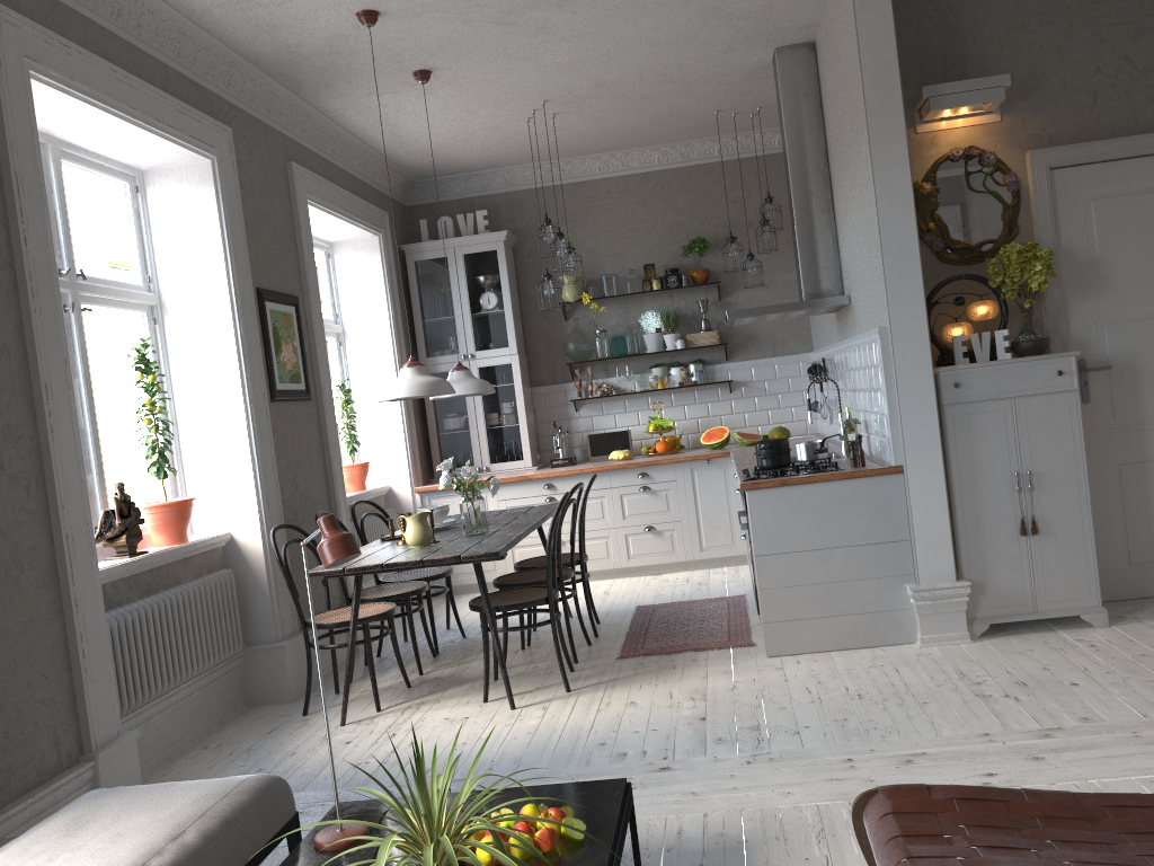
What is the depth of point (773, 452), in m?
4.946
